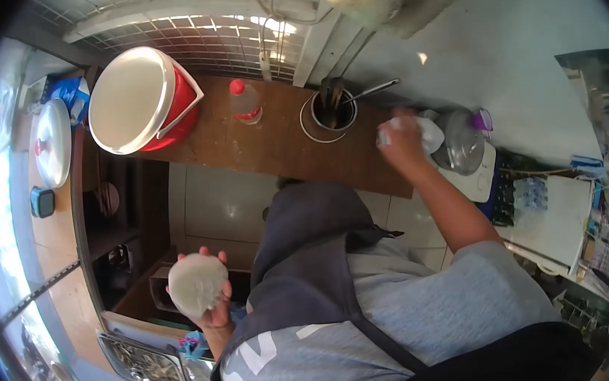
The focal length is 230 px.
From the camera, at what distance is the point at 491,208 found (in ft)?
3.332

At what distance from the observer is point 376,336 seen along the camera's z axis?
124 mm

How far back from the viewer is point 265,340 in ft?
0.472

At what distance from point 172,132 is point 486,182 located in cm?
144.0

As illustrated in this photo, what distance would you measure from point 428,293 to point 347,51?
0.559 metres

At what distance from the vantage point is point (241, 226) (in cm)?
119.8

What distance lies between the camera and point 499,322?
0.087 m

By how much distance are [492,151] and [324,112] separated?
0.992 meters

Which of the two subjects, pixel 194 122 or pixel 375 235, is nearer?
pixel 375 235

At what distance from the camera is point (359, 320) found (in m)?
0.137

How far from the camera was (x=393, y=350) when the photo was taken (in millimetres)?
113

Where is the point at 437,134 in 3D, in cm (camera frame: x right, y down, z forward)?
(34.4, -15.1, 51.6)

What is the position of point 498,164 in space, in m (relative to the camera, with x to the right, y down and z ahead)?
(1.154, -0.180, 1.004)

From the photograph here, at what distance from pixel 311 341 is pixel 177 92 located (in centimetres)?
61.0

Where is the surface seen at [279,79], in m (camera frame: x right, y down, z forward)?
(-0.092, -0.397, 0.754)

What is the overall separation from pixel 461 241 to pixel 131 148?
651 mm

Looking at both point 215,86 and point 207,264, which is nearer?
point 207,264

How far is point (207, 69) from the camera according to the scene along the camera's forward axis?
0.693 meters

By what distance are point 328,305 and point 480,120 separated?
93.0 centimetres

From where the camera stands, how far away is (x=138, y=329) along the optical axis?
1.596 ft
